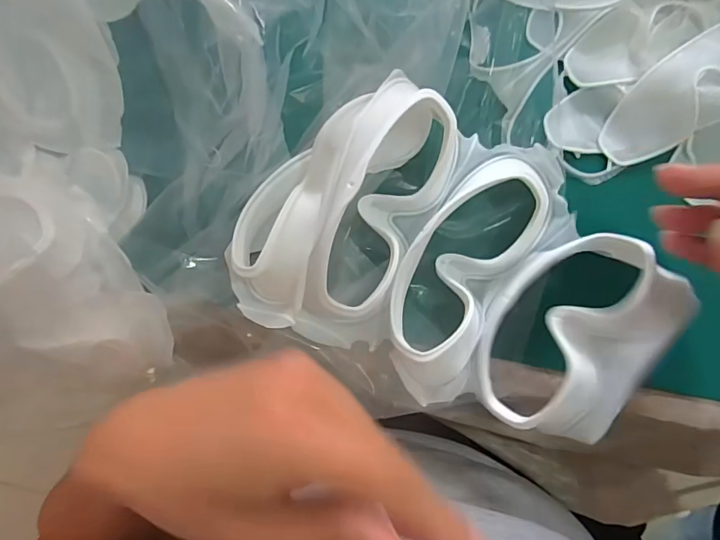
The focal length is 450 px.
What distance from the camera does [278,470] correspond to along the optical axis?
13.9 centimetres

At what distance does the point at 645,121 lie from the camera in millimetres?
277

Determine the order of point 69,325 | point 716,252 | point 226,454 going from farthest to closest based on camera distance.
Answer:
point 69,325, point 716,252, point 226,454

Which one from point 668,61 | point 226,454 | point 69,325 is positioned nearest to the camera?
point 226,454

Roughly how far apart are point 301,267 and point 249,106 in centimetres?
8.8

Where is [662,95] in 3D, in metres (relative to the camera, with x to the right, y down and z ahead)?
(0.177, -0.102, 0.272)

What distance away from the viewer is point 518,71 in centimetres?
28.9

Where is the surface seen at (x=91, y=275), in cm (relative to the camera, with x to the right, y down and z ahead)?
(-15.3, 0.3, 25.4)

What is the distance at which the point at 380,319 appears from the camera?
0.947 feet

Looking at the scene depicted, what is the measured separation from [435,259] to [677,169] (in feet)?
0.429

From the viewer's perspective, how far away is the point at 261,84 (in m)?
0.232

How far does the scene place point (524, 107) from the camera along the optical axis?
0.960ft

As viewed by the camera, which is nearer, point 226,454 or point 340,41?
point 226,454

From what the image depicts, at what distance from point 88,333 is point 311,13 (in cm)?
21.0

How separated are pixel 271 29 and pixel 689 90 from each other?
237 millimetres

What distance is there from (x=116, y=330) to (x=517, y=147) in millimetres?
267

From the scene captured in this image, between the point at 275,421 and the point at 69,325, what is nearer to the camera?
the point at 275,421

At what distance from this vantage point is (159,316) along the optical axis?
28.4cm

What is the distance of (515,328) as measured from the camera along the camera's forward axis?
1.096 ft

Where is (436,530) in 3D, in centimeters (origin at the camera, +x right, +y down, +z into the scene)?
(2.5, 8.6, 14.9)

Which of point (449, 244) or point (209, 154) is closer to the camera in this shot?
point (209, 154)

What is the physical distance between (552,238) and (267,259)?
0.177 metres

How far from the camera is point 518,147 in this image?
28.8cm
